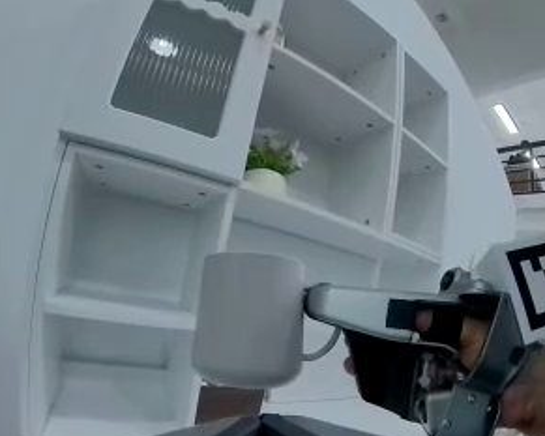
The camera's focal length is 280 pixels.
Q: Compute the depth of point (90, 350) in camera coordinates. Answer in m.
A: The camera is 0.529 m from point (90, 350).
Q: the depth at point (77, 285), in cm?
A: It's about 53.2 cm away.
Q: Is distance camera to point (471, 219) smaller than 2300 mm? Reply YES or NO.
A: YES.
